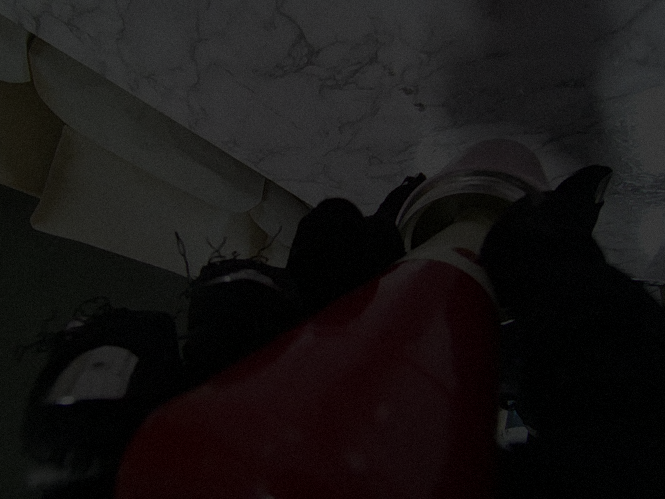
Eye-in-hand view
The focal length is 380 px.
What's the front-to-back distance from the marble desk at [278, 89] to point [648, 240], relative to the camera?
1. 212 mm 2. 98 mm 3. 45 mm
1. 212 mm
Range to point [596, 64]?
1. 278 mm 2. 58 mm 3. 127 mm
1. 278 mm
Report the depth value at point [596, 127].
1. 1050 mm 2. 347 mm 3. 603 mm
2. 347 mm
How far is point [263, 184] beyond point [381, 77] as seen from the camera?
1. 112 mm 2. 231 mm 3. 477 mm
3. 477 mm
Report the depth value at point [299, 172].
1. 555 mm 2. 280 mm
1. 555 mm
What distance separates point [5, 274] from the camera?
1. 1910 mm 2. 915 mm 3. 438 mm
3. 438 mm
